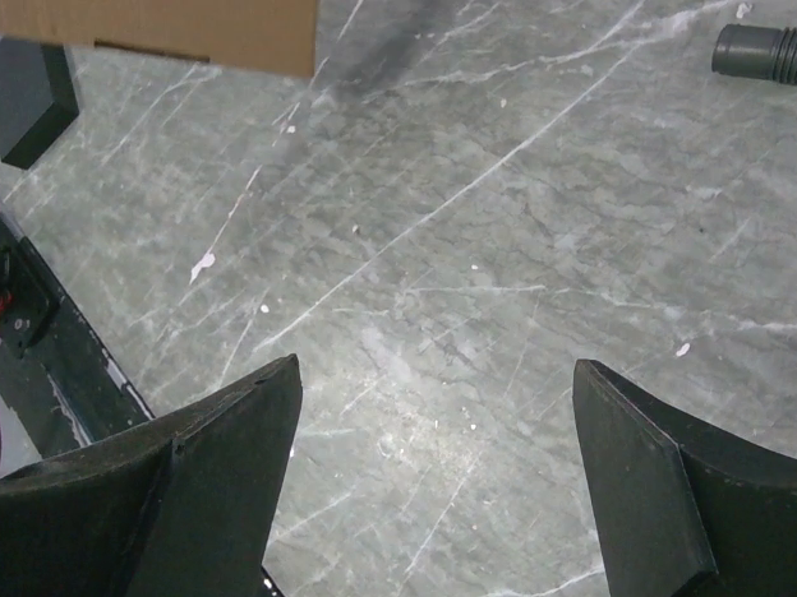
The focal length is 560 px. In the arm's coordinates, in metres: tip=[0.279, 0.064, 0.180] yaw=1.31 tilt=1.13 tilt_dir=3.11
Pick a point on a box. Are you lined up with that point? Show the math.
Box: pixel (254, 35)
Spot straight below the gripper: (586, 396)
Error right in the picture ≈ -0.166 m
Error up in the picture ≈ 0.214 m
Picture right, in the arm's axes = (cos(yaw), sin(yaw)) = (cos(1.31), sin(1.31)) = (0.258, 0.966)
Picture up, in the arm's axes = (-sin(yaw), cos(yaw)) = (-0.966, 0.258)
Move = error right · picture right + error up · picture up = -0.166 · (0.258, 0.966) + 0.214 · (-0.966, 0.258) = (-0.250, -0.105) m
Goal = tip + move = (0.279, 0.064) + (-0.250, -0.105) = (0.029, -0.041) m
Distance to move = √((-0.250)² + (-0.105)²) = 0.271 m
Lined up (within 0.02 m)? 0.271 ≥ 0.02, so no
